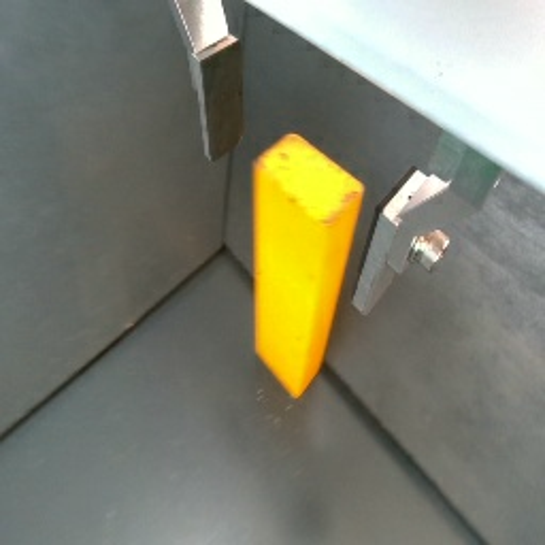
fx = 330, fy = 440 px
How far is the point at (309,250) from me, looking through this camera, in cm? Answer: 17.3 cm
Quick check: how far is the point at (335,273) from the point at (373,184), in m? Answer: 0.099 m
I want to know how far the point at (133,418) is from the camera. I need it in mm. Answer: 261 mm
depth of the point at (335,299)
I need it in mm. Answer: 220 mm
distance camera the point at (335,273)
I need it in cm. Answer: 19.5 cm
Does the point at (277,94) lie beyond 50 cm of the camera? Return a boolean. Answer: False
